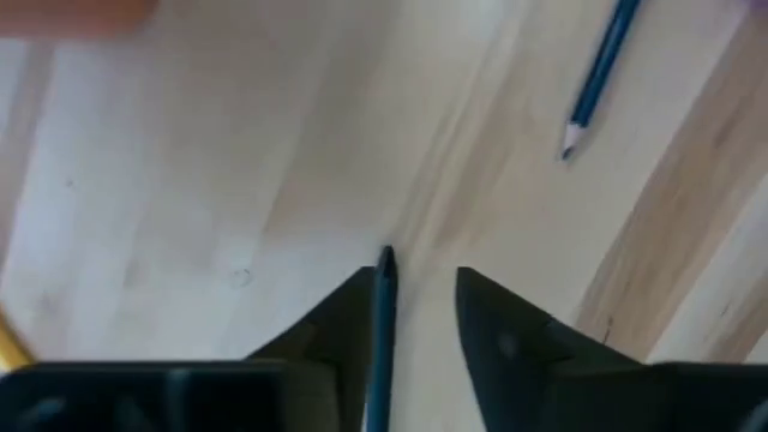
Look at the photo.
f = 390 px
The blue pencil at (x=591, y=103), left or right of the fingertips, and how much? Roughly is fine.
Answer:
Right: 0.07 m
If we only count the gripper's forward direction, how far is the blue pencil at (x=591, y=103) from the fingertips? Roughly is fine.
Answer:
0.05 m
